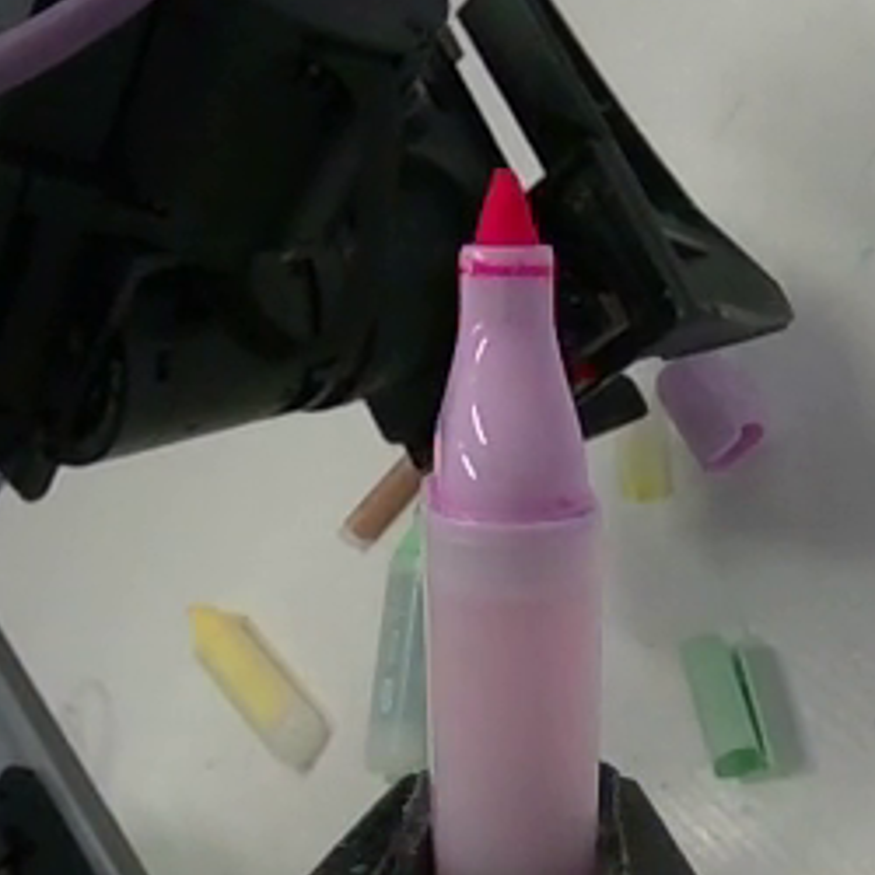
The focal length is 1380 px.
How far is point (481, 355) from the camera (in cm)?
10.6
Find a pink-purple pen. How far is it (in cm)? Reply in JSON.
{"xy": [512, 575], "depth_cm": 10.6}
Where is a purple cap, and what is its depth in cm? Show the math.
Pixel: (715, 400)
Endpoints: (680, 428), (750, 382)
Apparent span = √((750 - 680)² + (428 - 382)²) = 84 px
True span ≈ 2.7 cm
Distance from the camera = focal length · true span / apparent span = 1380 · 2.7 / 84 = 44.4 cm
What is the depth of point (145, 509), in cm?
63.8
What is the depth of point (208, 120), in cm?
22.8
